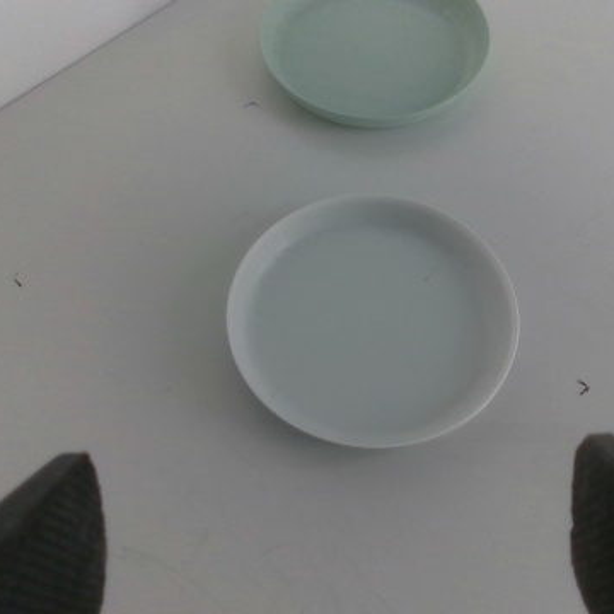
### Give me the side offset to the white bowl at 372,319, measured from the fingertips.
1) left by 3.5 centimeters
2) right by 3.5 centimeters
2

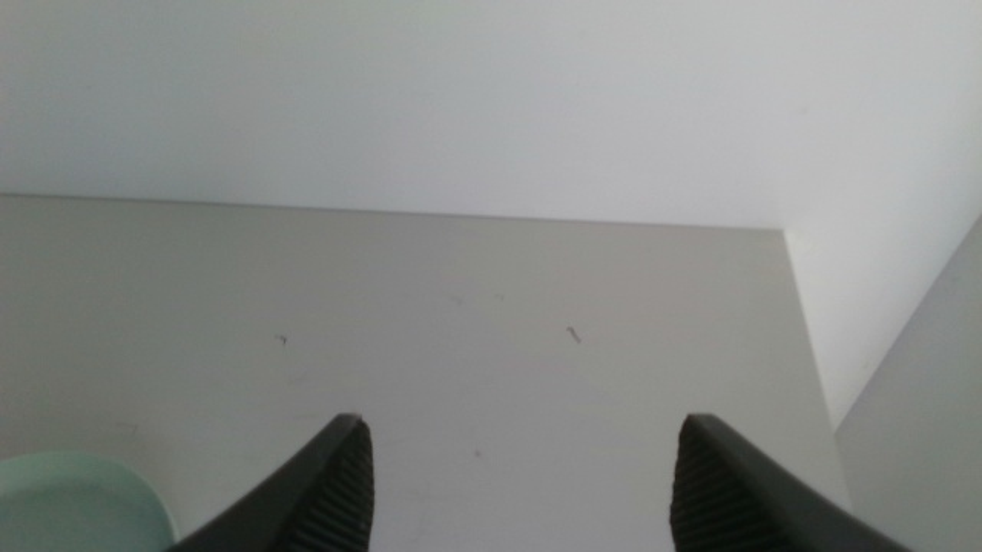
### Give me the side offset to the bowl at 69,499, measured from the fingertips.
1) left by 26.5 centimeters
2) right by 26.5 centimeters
1

